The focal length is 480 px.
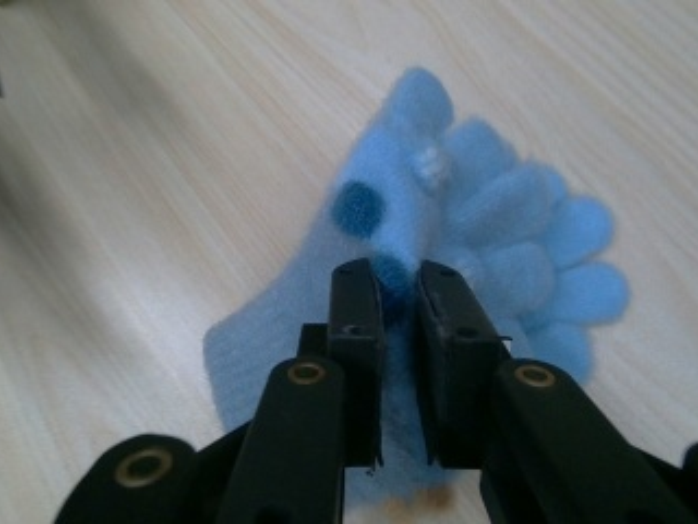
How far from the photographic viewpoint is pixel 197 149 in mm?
189

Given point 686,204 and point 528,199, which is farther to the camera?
point 686,204

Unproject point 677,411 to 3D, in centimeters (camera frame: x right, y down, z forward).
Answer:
(10.5, 4.8, 15.2)

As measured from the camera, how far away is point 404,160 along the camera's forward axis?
9.5cm

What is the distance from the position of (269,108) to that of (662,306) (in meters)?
0.16

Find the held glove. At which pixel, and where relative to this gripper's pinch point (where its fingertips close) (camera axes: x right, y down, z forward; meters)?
(378, 206), offset (-0.002, -0.017, -0.019)

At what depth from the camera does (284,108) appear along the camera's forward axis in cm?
19.0

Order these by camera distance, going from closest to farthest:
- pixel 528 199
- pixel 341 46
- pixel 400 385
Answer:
pixel 400 385 → pixel 528 199 → pixel 341 46

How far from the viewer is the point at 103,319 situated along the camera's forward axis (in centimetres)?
17.4

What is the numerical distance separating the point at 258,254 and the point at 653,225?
0.463 feet

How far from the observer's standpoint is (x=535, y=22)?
19.0 centimetres

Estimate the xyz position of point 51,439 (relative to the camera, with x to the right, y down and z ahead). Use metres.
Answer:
(-0.105, 0.063, 0.165)

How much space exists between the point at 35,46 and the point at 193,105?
83 mm

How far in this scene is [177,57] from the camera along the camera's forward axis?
0.20 m

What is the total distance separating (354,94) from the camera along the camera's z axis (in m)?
0.19

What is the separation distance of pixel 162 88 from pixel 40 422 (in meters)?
0.14

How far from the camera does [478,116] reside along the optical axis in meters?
0.18

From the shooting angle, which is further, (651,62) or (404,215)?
(651,62)
